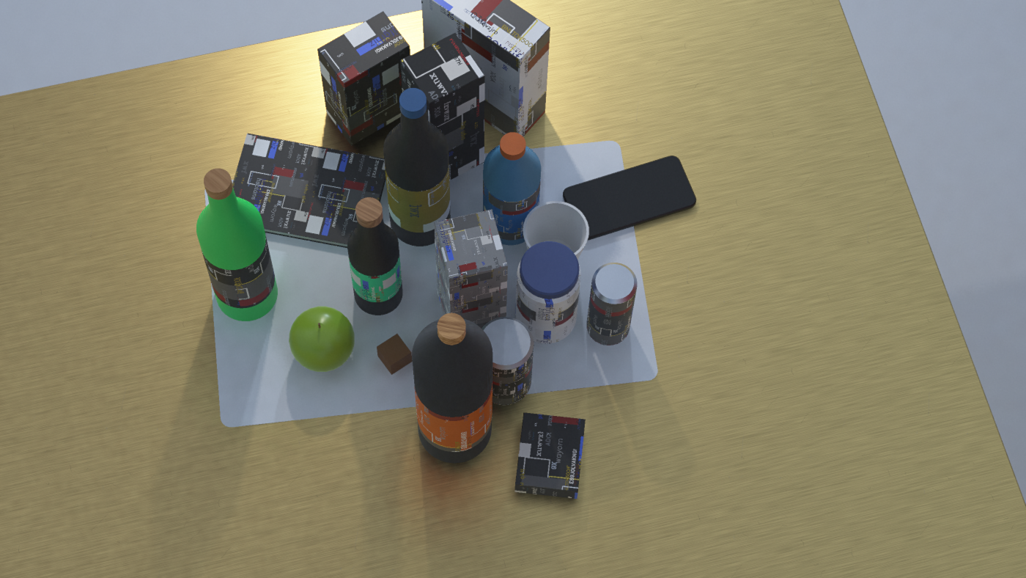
Find the distance between point (292, 130) and the camera. (Unit: centimetres)
Answer: 253 cm
What's the z-distance of the phone at (632, 196) from the camera in centimetres?
Answer: 249 cm
Find the distance between the jar at (548, 291) and the camera. (Unit: centimetres)
Answer: 228 cm
Does the book at (306, 187) sit beyond the 500 cm mark from the camera? True or false?
Answer: False
what is distance of the can at (510, 359) to the camera
(Unit: centimetres)
Answer: 227 cm
Give the depth of point (172, 119) relative to the camera. (Unit: centimetres)
Answer: 253 cm
depth of point (259, 309)
(Unit: centimetres)
Answer: 240 cm
